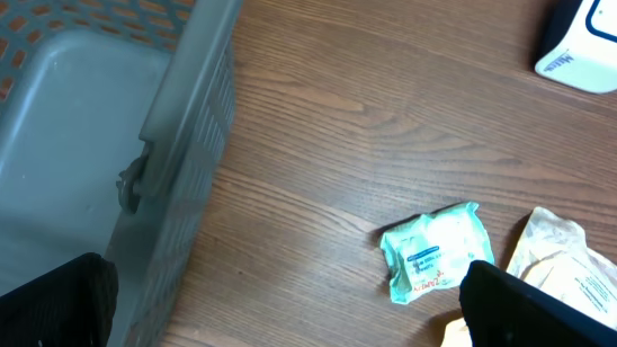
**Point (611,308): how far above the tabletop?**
2.8 centimetres

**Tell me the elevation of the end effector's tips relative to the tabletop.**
30.3 centimetres

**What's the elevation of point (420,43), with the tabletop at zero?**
0.0 centimetres

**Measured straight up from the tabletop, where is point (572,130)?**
0.0 centimetres

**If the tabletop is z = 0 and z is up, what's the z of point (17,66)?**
5.1 centimetres

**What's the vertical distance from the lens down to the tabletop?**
40.2 centimetres

